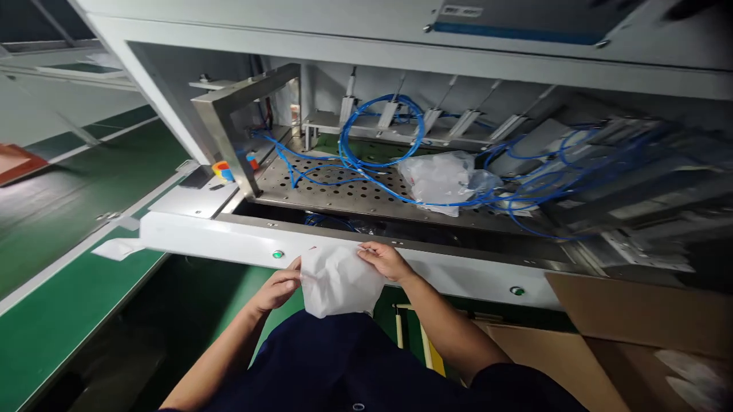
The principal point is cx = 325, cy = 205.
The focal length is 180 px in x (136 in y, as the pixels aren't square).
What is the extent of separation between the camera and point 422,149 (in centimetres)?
79.8

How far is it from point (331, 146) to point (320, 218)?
0.48m

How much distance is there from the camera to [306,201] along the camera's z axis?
62.6cm

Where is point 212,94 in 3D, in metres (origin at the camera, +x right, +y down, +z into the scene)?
(-0.221, -0.287, 0.351)

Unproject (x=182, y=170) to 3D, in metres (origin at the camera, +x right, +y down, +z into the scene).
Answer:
(-0.833, -0.269, 1.048)

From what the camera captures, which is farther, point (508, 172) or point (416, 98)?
point (416, 98)

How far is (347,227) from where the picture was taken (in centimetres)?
97.1

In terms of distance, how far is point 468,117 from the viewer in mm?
630

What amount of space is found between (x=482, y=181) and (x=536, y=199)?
0.572 ft

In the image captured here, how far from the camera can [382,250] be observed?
39.2 centimetres

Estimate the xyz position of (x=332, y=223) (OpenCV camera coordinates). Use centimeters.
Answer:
(3.9, 13.6, 97.9)

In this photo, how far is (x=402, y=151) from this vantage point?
2.932 ft

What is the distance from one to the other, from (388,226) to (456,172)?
1.476 feet

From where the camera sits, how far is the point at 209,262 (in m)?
1.22

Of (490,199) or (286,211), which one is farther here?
(286,211)

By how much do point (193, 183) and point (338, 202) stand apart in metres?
0.55

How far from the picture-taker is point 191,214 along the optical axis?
1.955 ft

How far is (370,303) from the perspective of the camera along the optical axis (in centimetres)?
36.8

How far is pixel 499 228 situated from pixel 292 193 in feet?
2.37

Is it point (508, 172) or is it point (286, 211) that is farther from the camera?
point (286, 211)

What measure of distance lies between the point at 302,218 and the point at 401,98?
83.0cm
